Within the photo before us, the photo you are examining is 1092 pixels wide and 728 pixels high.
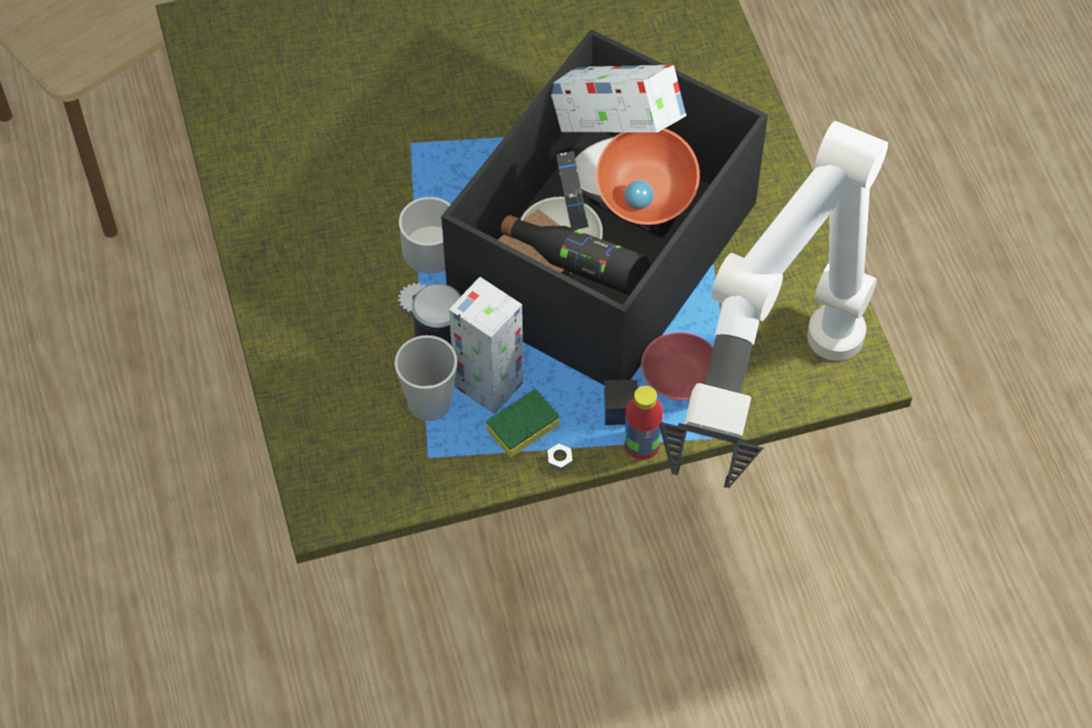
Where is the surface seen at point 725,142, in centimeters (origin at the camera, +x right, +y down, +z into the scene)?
(26.7, -32.9, 322.5)

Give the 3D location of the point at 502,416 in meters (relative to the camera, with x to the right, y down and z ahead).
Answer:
(-0.061, 0.075, 3.087)

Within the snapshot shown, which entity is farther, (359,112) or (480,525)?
(480,525)

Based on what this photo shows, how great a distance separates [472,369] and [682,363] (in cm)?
32.0

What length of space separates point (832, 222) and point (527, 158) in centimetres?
56.9

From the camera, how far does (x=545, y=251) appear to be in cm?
311.0

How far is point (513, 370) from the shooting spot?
10.121ft

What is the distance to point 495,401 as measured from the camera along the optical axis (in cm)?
309.3

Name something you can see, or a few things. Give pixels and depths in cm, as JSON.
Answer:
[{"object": "bottle", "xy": [581, 253], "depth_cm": 307.6}]

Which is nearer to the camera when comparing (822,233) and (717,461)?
(822,233)

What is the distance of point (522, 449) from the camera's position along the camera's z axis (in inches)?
121.59

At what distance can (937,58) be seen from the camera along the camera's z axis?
4525 millimetres

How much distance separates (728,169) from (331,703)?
1.28m

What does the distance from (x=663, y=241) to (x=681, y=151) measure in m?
0.20

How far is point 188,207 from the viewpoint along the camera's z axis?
14.214 ft

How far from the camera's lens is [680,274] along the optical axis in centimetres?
311.6

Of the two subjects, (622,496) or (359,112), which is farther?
(622,496)

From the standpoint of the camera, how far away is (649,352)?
314.9cm
